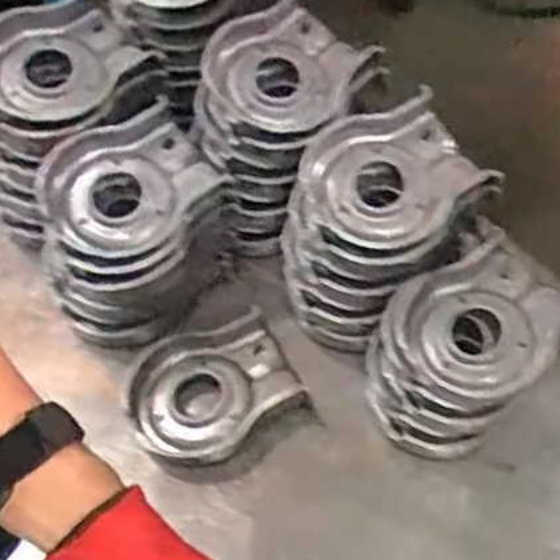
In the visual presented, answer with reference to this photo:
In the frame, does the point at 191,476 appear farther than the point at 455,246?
No

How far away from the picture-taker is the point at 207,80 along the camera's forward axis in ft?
2.005

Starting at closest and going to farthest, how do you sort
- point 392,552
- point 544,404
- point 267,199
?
point 392,552 < point 544,404 < point 267,199

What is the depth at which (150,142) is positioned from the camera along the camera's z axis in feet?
2.042

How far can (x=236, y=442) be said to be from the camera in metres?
0.566

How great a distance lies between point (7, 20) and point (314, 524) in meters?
0.425

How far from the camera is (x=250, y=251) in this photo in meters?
0.673

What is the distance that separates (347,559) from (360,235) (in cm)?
22.2

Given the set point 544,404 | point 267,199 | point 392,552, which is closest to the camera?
point 392,552

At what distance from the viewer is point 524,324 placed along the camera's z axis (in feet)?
1.720

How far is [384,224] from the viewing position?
0.551 meters

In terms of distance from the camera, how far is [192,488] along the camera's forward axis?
1.787 feet

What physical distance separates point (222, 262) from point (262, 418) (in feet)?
0.490

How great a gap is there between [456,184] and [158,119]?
0.756ft

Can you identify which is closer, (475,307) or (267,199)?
(475,307)

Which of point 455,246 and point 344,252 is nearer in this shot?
point 344,252

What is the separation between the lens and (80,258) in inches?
22.66

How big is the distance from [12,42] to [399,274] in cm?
33.0

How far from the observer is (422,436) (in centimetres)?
53.4

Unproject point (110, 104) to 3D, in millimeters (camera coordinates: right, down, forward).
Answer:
(-119, -123, 597)

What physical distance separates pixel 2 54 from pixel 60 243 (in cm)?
15.1

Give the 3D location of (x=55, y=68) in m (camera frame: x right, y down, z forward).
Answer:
(-0.171, -0.161, 0.653)

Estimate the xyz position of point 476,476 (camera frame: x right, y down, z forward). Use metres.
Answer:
(0.140, 0.140, 0.536)
